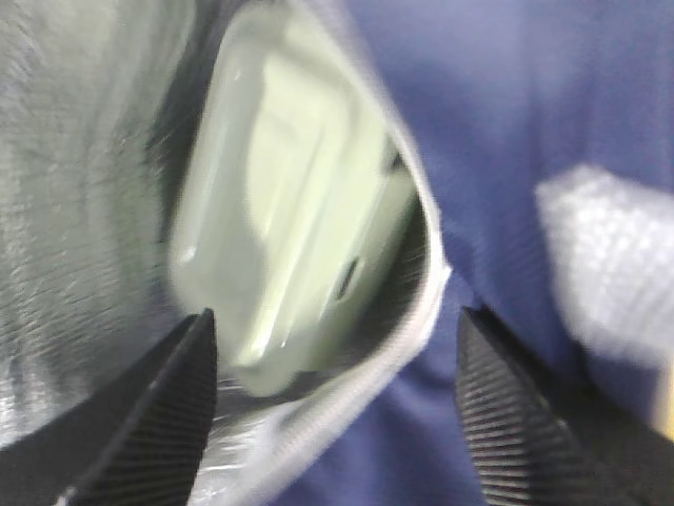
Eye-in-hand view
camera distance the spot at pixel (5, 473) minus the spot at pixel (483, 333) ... -40 mm.
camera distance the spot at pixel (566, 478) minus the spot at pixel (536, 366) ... -22 mm.
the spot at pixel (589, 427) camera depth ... 73 mm.
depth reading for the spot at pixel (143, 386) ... 84 mm.
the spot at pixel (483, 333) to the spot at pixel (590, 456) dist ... 38 mm.
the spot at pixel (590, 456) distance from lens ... 65 mm.
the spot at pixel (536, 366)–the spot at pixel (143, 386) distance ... 67 mm.
